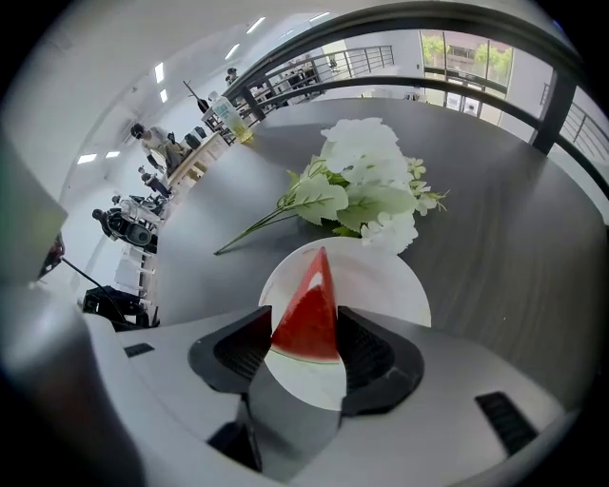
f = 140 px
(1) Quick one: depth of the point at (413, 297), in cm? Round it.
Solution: 9 centimetres
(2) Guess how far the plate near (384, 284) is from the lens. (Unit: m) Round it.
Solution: 0.10 metres
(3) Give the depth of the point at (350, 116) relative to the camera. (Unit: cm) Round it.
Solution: 25 centimetres
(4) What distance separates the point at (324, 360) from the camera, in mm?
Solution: 81 millimetres
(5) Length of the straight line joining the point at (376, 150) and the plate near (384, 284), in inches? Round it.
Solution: 4 inches
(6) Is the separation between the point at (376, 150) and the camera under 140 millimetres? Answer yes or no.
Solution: yes
